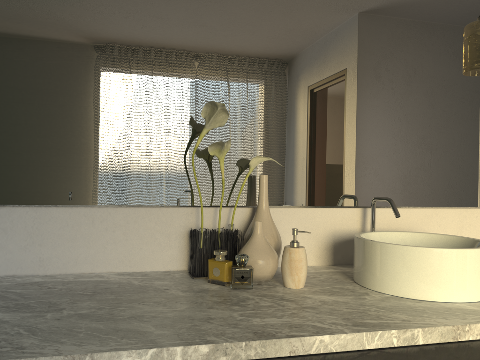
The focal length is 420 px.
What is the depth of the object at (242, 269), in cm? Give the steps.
Endpoints: (242, 253), (241, 288)
Physical span ≈ 9.3 cm
Apparent span = sqrt((242 - 241)^2 + (288 - 253)^2) = 35 px
Distance = focal length * physical span / apparent span = 420 * 9.3 / 35 = 111.6 cm
